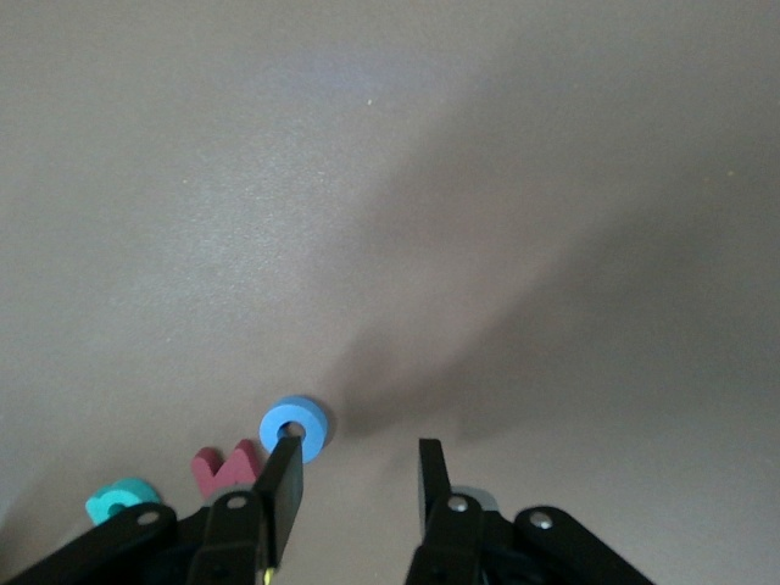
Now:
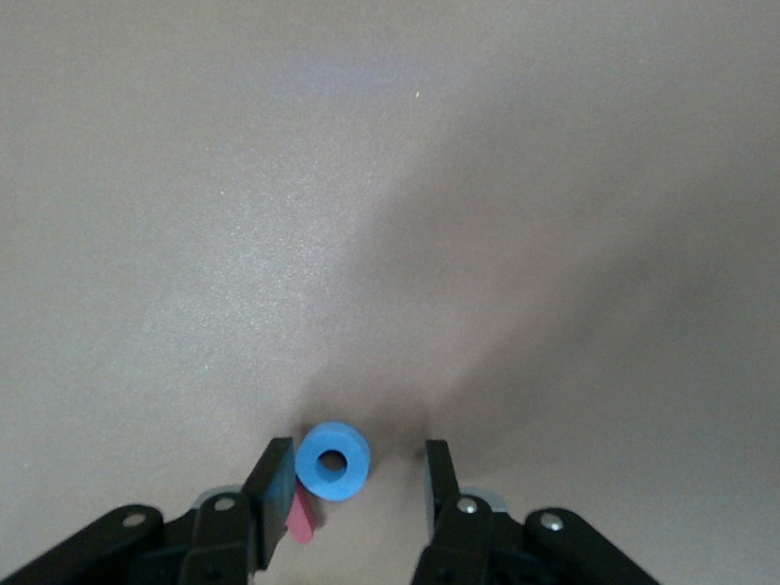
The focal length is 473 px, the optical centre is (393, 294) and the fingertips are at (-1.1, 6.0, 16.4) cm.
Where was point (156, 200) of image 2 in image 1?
[122, 184]
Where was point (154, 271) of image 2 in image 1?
[120, 250]
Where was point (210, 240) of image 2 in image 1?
[172, 225]
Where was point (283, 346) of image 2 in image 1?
[238, 325]
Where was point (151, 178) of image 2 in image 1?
[118, 163]
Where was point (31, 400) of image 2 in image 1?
[5, 359]
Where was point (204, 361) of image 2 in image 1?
[166, 334]
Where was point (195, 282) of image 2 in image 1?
[159, 262]
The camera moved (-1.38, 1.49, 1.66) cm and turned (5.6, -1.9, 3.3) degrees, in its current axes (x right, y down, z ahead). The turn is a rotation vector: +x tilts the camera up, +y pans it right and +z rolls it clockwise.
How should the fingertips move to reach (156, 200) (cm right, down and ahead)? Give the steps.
Match in image 1: (122, 184)
Lens distortion: small
Without the rotation = (122, 184) rotated by (-5.6, 1.9, -3.3) degrees = (142, 248)
Shift in y = 248 − 200 = 48 px
Pixels from centre = 248 − 294 = -46 px
Depth = (focal length × move down − pixels from centre × move ahead) / shift = (473 × 1.49 − (-46) × 1.66) / 48 = (704.77 − (-76.36)) / 48 = 781.13 / 48 = 16.3 cm
Right of the camera = (x − centre x) × depth / focal length = (156 − 393) × 16.3 / 473 = -8.2 cm
Down from the camera = (y − centre y) × depth / focal length = (200 − 294) × 16.3 / 473 = -3.2 cm
From the fingertips = (right, down, depth) − fingertips = (-8.2, -3.2, 16.3) − (-1.1, 6.0, 16.4) = (-7.1, -9.2, -0.1) cm
Would closing now pinch that exact spot? no
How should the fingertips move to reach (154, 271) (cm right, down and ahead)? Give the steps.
Match in image 1: (120, 250)
Lens distortion: small
Without the rotation = (120, 250) rotated by (-5.6, 1.9, -3.3) degrees = (141, 312)
Shift in y = 312 − 271 = 41 px
Pixels from centre = 312 − 294 = 18 px
Depth = (focal length × move down − pixels from centre × move ahead) / shift = (473 × 1.49 − 18 × 1.66) / 41 = (704.77 − 29.88) / 41 = 674.89 / 41 = 16.5 cm
Right of the camera = (x − centre x) × depth / focal length = (154 − 393) × 16.5 / 473 = -8.3 cm
Down from the camera = (y − centre y) × depth / focal length = (271 − 294) × 16.5 / 473 = -0.8 cm
From the fingertips = (right, down, depth) − fingertips = (-8.3, -0.8, 16.5) − (-1.1, 6.0, 16.4) = (-7.2, -6.8, 0.1) cm
Would closing now pinch that exact spot? no
